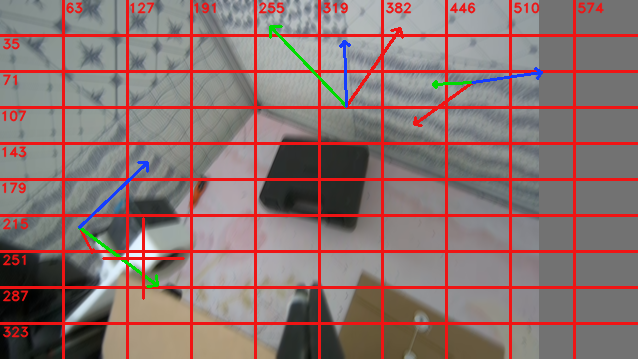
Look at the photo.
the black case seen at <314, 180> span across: 0.232 m
